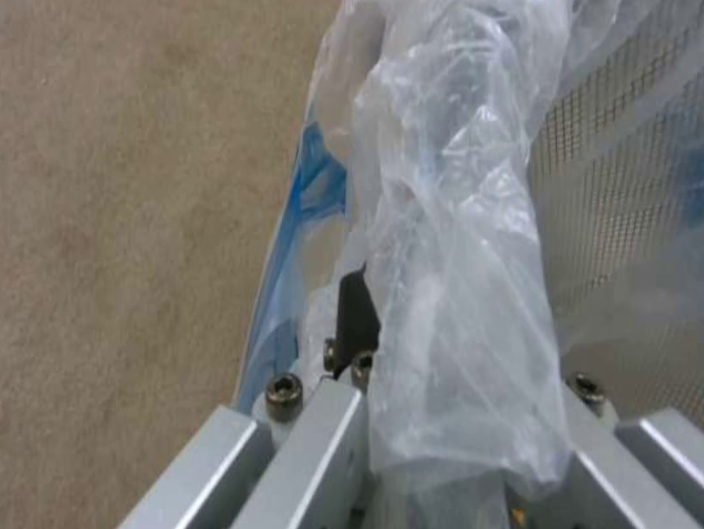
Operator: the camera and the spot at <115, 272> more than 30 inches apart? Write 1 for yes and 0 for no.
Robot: 0
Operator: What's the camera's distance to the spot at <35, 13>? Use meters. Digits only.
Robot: 0.561
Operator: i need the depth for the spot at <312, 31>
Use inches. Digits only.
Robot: 24.2
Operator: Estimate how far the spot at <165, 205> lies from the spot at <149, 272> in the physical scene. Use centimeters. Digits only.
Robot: 6.5
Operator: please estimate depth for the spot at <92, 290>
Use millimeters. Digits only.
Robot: 454
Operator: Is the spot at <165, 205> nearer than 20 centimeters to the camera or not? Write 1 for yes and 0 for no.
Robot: 0
